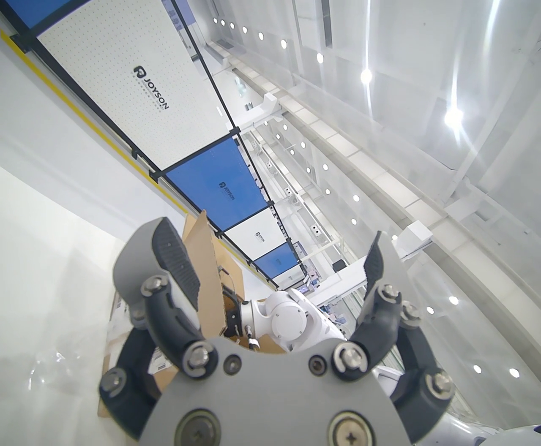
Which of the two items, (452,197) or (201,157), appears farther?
(452,197)

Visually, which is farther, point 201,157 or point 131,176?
point 201,157

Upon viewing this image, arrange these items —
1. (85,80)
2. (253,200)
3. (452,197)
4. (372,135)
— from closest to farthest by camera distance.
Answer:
1. (85,80)
2. (253,200)
3. (452,197)
4. (372,135)

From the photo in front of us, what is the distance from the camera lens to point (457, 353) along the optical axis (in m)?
7.229

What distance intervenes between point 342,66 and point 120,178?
9.446 metres

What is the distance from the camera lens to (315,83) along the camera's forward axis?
9.493 metres

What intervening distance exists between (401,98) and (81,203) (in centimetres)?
886.6

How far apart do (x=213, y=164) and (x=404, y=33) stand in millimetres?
7364

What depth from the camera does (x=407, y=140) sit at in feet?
23.969

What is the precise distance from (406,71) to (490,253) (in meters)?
6.379

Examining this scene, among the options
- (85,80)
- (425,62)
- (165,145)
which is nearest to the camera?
(85,80)

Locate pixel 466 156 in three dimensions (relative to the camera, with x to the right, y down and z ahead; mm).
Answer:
(5924, -2084, 5920)

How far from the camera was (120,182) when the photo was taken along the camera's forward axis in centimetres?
173.0

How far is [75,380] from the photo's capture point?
0.265 m

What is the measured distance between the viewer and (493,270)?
568.3 cm

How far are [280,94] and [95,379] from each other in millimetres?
12993

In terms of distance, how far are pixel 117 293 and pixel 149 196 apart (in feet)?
6.615

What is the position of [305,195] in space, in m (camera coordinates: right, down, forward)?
(1.611, -1.492, 11.124)

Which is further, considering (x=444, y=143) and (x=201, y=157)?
(x=444, y=143)

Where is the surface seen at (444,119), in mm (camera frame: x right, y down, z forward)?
(5232, -3231, 5976)

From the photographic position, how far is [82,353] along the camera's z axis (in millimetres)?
296

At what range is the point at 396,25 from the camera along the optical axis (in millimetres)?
5553

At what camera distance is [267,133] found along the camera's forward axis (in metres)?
12.049
